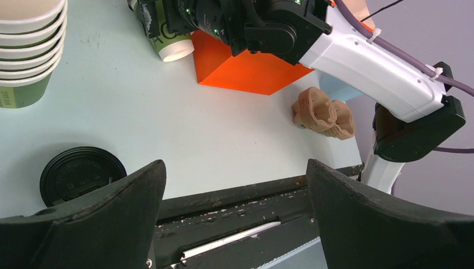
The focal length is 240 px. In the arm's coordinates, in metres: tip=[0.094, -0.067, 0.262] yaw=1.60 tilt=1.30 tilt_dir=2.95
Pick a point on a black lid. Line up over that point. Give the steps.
Black lid: at (84, 168)
Where the gripper would land: (125, 196)
Error right in the image ≈ -0.059 m
Error up in the image ≈ 0.030 m
Image right, in the arm's axes = (cos(yaw), sin(yaw)) = (cos(1.60), sin(1.60)) = (-0.029, 1.000)
Image up, in the arm's axes = (-sin(yaw), cos(yaw)) = (-1.000, -0.029)
Move = error right × image right + error up × image up = -0.059 × (-0.029, 1.000) + 0.030 × (-1.000, -0.029) = (-0.028, -0.060) m
Target = tip + move = (0.094, -0.067) + (-0.028, -0.060) = (0.066, -0.127) m
Length of the move = √((-0.028)² + (-0.060)²) = 0.066 m
Lined up already (within 0.02 m)? 0.066 ≥ 0.02, so no
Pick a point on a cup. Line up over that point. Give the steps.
Cup: at (173, 47)
Where the gripper would land: (125, 196)
Error right in the image ≈ 0.028 m
Error up in the image ≈ 0.242 m
Image right, in the arm's axes = (cos(yaw), sin(yaw)) = (cos(1.60), sin(1.60)) = (-0.029, 1.000)
Image up, in the arm's axes = (-sin(yaw), cos(yaw)) = (-1.000, -0.029)
Move = error right × image right + error up × image up = 0.028 × (-0.029, 1.000) + 0.242 × (-1.000, -0.029) = (-0.243, 0.021) m
Target = tip + move = (0.094, -0.067) + (-0.243, 0.021) = (-0.149, -0.046) m
Length of the move = √((-0.243)² + 0.021²) = 0.244 m
Lined up already (within 0.02 m)? 0.244 ≥ 0.02, so no
